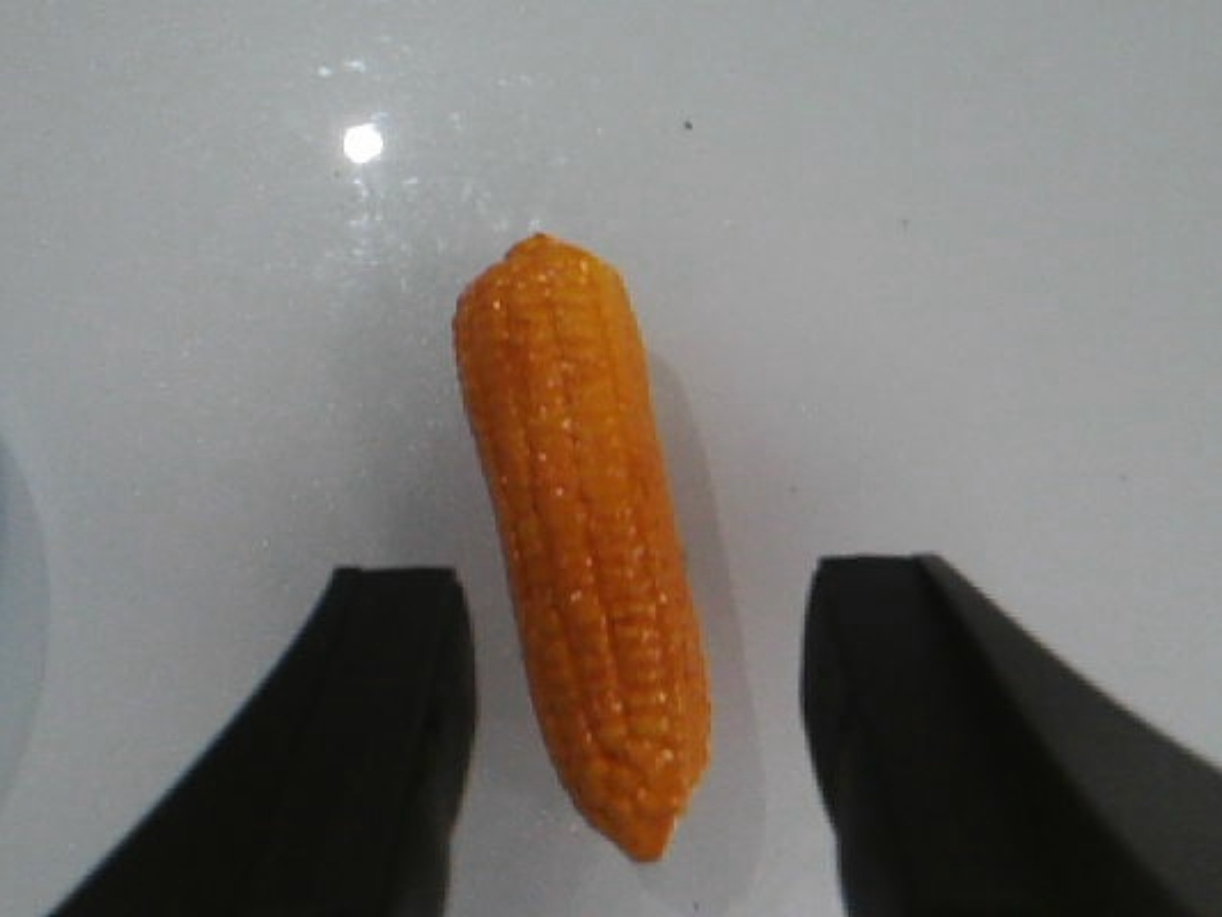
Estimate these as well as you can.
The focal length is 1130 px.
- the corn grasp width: 39 millimeters.
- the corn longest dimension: 137 millimeters.
